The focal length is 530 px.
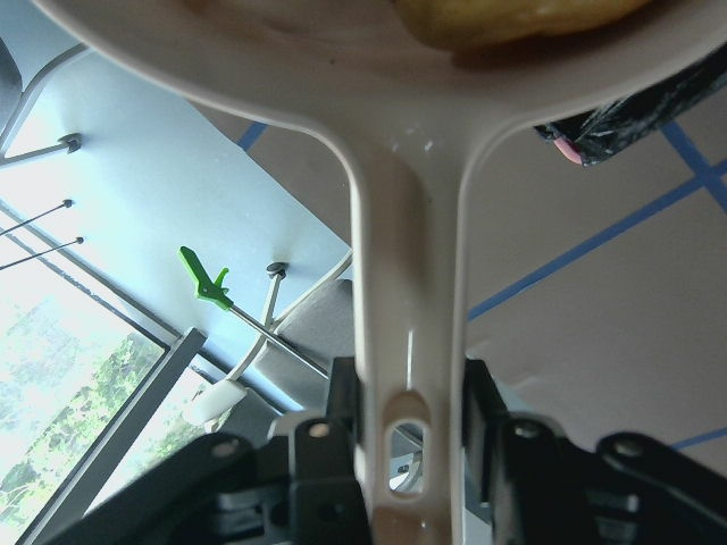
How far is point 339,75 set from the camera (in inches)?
5.73

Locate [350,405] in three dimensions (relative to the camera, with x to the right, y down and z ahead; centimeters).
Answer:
(-0.4, 3.3, 12.9)

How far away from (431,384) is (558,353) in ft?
1.192

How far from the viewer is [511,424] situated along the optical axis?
108 millimetres

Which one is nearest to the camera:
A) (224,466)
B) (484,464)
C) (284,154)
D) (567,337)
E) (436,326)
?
(224,466)

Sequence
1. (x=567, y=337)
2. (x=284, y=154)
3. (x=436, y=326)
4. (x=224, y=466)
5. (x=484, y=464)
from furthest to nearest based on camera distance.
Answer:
(x=567, y=337), (x=284, y=154), (x=436, y=326), (x=484, y=464), (x=224, y=466)

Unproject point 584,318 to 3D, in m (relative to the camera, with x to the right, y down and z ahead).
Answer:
(0.180, 0.040, 0.438)

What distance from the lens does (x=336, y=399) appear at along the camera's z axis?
13.1 cm

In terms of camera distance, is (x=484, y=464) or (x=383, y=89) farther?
(x=383, y=89)

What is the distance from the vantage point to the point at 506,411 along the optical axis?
4.79 inches

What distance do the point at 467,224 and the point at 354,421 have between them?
2.26 inches

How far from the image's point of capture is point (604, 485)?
0.100 metres

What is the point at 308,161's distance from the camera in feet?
1.394

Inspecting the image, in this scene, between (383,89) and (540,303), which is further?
(540,303)

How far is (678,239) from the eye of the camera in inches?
14.93

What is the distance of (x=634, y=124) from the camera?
0.795 feet

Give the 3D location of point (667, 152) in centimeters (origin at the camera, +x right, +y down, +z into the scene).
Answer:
(19.7, -7.8, 34.6)

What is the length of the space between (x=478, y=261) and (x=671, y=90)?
219mm

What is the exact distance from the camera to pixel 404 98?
139mm

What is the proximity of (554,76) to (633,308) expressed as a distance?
338 mm

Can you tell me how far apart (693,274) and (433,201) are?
1.129 ft

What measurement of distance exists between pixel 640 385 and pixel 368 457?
0.409 metres

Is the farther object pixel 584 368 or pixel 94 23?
pixel 584 368
